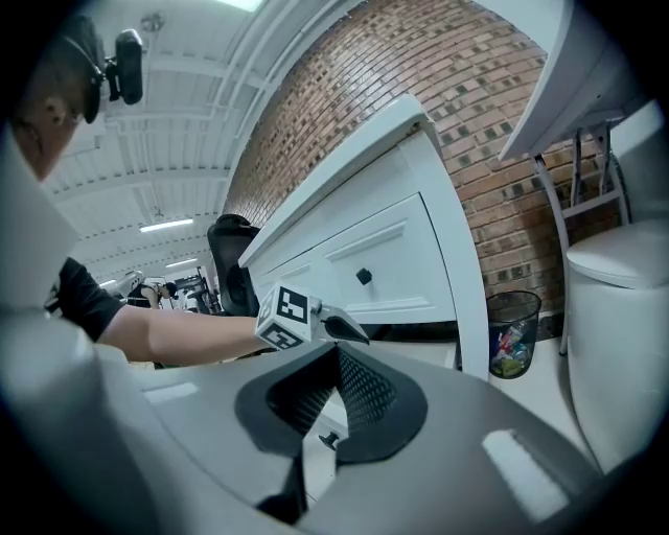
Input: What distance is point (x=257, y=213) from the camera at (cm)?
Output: 170.4 centimeters.
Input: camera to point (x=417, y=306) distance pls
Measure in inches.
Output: 10.5 inches.
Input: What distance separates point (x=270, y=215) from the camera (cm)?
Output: 150.8 centimeters.
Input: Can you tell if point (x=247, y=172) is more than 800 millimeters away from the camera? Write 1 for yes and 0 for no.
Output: 1
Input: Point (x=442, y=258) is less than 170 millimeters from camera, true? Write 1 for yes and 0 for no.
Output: 0
